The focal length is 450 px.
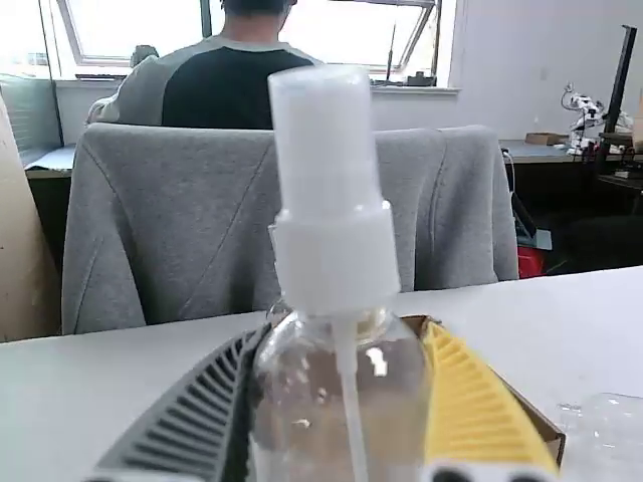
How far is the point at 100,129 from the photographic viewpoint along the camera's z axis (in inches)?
19.95

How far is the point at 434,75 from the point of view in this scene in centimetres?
297.1

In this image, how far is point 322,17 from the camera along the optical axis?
2.792 metres

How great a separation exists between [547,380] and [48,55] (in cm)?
295.9

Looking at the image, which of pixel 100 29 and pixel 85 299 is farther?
pixel 100 29

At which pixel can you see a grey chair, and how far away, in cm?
[252, 222], 56.6 cm

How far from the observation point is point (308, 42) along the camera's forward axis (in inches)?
111.28

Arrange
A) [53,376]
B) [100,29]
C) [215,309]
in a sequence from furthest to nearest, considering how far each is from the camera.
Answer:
[100,29] → [215,309] → [53,376]

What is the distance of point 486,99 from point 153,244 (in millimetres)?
2935

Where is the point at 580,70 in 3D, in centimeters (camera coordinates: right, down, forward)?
(170.4, -113.9, 301.5)

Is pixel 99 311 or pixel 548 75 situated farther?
pixel 548 75

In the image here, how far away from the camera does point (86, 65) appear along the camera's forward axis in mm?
2610

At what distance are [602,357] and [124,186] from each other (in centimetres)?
53.9

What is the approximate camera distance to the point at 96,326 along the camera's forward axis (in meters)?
0.563

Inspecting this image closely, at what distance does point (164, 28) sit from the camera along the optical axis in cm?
260.5

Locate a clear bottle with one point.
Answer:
(337,403)

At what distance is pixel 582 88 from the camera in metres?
3.052

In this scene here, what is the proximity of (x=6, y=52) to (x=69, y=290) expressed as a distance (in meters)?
2.243

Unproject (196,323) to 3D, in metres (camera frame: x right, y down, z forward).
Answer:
(-0.159, 0.102, 0.568)
